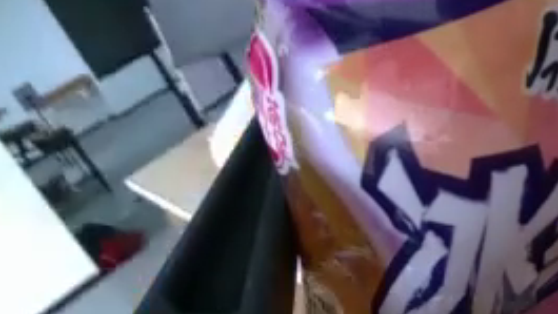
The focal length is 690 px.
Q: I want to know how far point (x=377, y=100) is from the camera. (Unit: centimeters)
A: Around 7.2 cm.
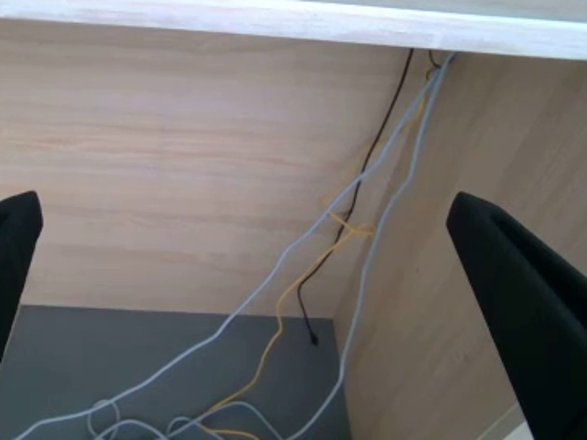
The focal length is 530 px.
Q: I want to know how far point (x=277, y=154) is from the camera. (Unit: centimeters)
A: Around 94.3 cm.
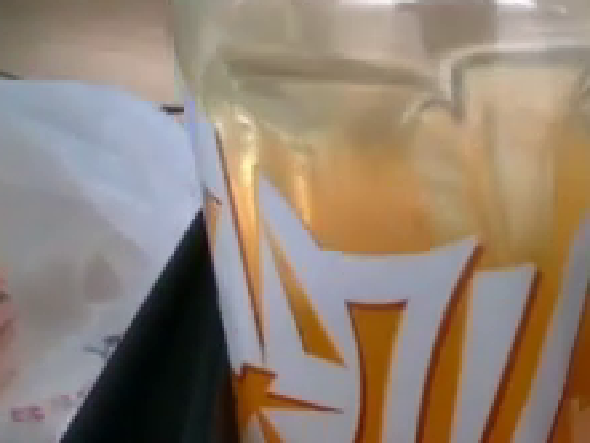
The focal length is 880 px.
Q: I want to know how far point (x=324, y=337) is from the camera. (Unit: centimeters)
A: Around 8.0 cm.
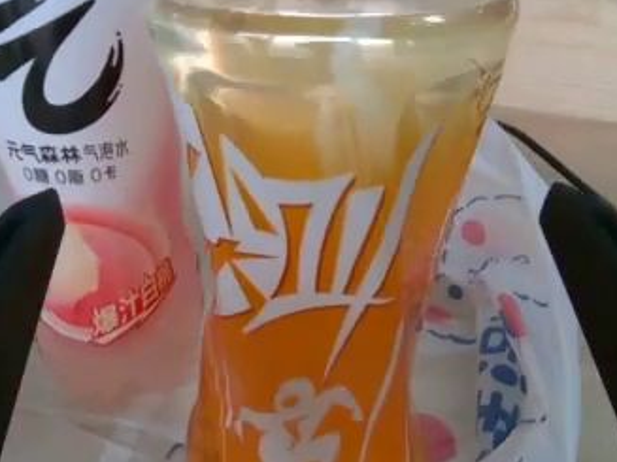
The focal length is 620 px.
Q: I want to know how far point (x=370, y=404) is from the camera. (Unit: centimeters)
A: Around 14.1 cm.
